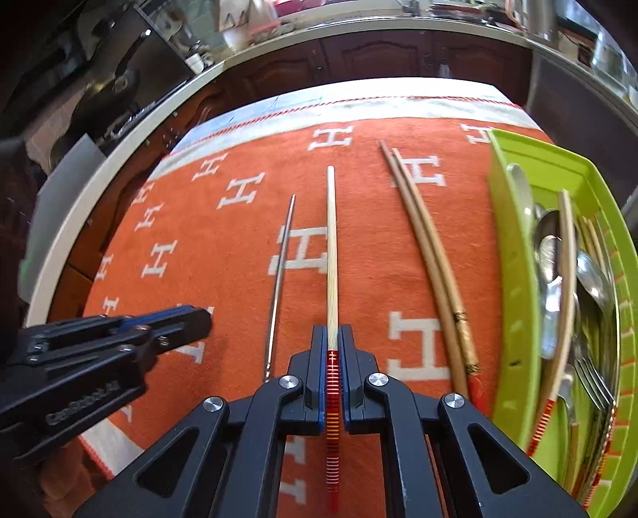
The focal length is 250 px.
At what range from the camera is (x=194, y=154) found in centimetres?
33.6

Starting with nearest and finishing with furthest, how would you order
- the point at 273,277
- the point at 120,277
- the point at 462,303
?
the point at 462,303, the point at 273,277, the point at 120,277

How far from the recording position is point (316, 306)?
0.154m

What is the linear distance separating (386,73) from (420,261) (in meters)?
0.823

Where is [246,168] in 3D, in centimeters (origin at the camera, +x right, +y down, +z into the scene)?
(-9.6, -12.3, 25.5)

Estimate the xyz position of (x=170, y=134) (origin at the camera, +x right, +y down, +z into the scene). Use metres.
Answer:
(-0.417, -0.366, 0.466)

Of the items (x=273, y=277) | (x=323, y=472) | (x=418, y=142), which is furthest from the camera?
(x=418, y=142)

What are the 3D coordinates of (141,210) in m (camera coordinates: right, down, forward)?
(-0.305, -0.103, 0.301)

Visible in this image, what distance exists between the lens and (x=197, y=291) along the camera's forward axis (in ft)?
0.607

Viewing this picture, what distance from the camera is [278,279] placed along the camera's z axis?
6.66 inches

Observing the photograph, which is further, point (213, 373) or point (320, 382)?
point (213, 373)

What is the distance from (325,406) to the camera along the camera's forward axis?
71 mm

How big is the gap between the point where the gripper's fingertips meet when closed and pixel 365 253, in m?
0.065

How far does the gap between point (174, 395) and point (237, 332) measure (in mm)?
79

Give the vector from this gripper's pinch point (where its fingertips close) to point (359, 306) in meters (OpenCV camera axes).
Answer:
(0.017, -0.017, 0.018)

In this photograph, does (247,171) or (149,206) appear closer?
(247,171)

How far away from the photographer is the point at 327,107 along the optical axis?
28.9 cm

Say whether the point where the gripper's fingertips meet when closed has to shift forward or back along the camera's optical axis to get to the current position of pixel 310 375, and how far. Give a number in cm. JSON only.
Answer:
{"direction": "back", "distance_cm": 4.8}

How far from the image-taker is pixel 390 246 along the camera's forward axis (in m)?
0.161

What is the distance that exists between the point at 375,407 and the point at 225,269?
0.532ft

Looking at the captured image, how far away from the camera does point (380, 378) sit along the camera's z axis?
0.257ft

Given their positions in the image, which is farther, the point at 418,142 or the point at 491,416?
the point at 418,142

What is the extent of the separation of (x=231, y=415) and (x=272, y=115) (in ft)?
1.298

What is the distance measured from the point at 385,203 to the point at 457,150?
106 mm

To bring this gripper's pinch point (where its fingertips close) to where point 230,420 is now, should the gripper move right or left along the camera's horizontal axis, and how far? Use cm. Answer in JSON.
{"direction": "left", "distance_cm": 3.2}

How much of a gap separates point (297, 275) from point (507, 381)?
14.7 cm

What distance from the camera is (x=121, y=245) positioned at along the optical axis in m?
0.272
